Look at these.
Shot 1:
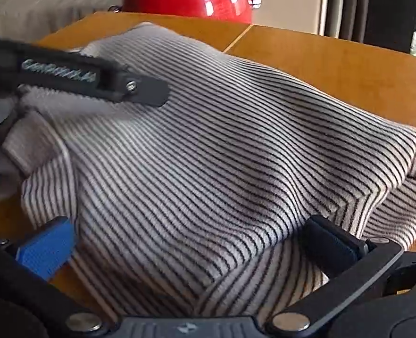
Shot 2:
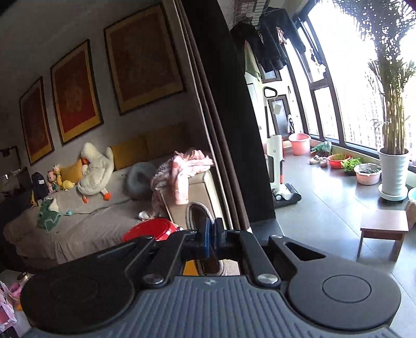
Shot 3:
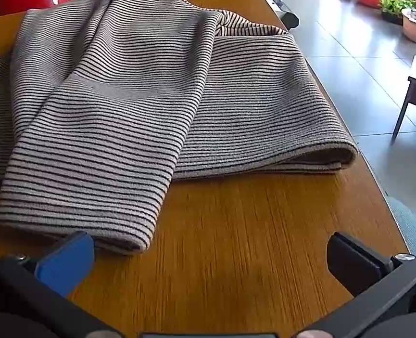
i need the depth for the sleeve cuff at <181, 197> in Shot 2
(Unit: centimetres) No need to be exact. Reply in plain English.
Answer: The depth is 90 centimeters.
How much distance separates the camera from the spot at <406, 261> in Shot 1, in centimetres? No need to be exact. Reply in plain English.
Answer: It's roughly 8 centimeters from the lens.
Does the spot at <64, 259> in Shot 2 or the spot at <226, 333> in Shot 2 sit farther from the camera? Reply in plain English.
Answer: It would be the spot at <64, 259> in Shot 2.
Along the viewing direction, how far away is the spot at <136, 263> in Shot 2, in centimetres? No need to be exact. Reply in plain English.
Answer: I'd estimate 7 centimeters.
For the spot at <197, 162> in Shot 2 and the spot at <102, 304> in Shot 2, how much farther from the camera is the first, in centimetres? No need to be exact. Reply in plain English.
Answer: About 100 centimeters further away.
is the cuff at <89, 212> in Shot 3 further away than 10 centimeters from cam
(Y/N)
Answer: Y
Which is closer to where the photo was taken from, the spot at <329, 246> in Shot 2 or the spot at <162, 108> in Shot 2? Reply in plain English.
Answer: Going with the spot at <329, 246> in Shot 2.
